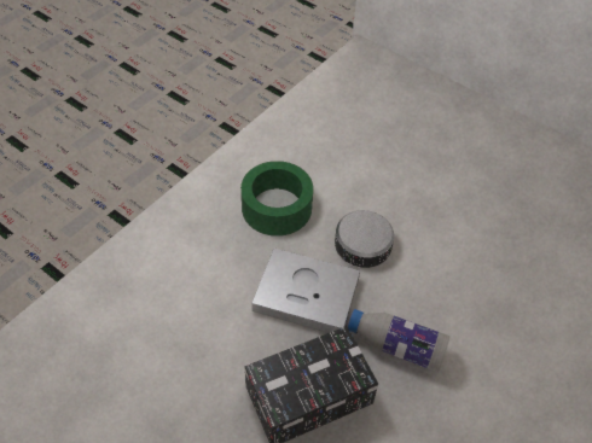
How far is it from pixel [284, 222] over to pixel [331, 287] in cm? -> Around 12.4 centimeters
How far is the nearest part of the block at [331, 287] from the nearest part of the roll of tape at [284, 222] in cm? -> Around 3.6 centimeters
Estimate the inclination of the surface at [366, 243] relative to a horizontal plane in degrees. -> Around 0°
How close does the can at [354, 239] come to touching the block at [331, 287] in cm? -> Around 1.7 centimeters
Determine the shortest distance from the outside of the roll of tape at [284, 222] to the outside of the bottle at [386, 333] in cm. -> Around 16.7 centimeters
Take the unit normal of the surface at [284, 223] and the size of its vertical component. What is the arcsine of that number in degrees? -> Around 0°
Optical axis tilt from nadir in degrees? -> Around 38°
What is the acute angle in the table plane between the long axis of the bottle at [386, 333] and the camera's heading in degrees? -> Around 70°
